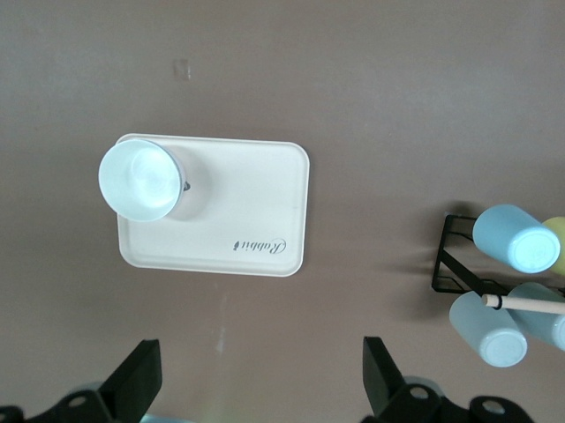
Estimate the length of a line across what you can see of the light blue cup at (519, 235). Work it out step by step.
Actual size ≈ 6.6 cm
Edge pixels: (502, 261), (532, 216)
Apparent size = sqrt((532 - 502)^2 + (261 - 216)^2) = 54 px
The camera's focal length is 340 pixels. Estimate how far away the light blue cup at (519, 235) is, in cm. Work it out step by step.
Distance = focal length * actual size / apparent size = 340 * 6.6 / 54 = 41.6 cm
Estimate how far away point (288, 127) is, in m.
0.52
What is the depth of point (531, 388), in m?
0.62
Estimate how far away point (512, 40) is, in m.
0.48
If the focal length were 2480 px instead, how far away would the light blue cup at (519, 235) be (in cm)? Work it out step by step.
Distance = focal length * actual size / apparent size = 2480 * 6.6 / 54 = 303.1 cm
